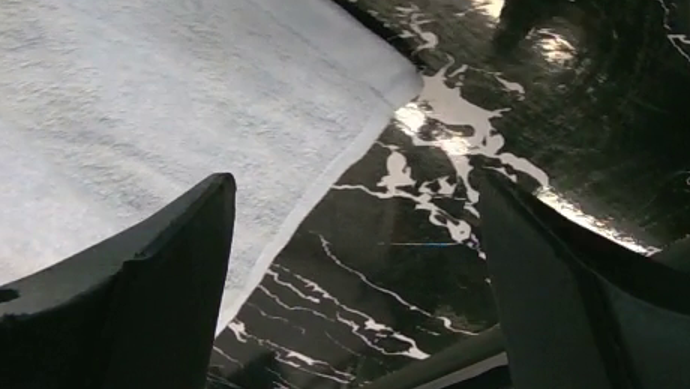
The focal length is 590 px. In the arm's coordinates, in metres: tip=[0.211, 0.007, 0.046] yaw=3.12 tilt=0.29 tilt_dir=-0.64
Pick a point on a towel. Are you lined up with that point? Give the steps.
Towel: pixel (92, 50)
Spot straight below the gripper: (386, 99)
Offset right in the picture ≈ -0.098 m
Offset up in the picture ≈ 0.004 m
Picture right, in the arm's axes = (cos(yaw), sin(yaw)) = (cos(3.12), sin(3.12)) = (-1.000, 0.022)
Picture up, in the arm's axes = (-sin(yaw), cos(yaw)) = (-0.022, -1.000)
Move = offset right * picture right + offset up * picture up = -0.098 * (-1.000, 0.022) + 0.004 * (-0.022, -1.000) = (0.098, -0.006) m
New position = tip + move = (0.211, 0.007) + (0.098, -0.006) = (0.309, 0.001) m
Length of the move = sqrt(0.098^2 + (-0.006)^2) = 0.098 m
Lined up (within 0.02 m)? 0.098 >= 0.02, so no
